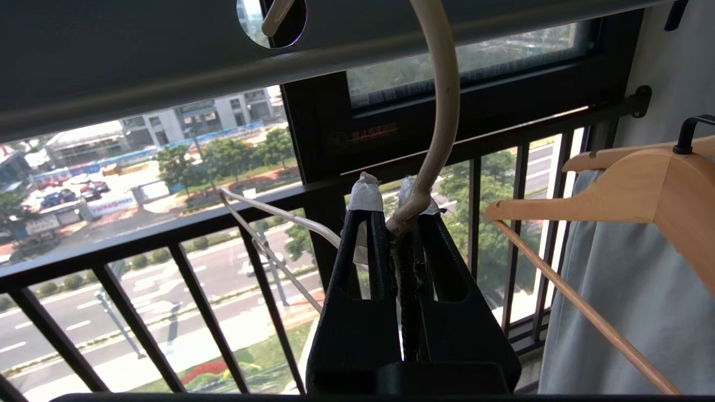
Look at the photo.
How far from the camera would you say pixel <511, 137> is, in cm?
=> 77.0 cm
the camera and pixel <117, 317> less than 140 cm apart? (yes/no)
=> yes
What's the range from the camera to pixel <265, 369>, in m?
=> 1.043 m
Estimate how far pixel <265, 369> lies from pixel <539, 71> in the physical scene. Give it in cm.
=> 105.2 cm
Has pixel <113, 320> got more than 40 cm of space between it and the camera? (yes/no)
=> yes
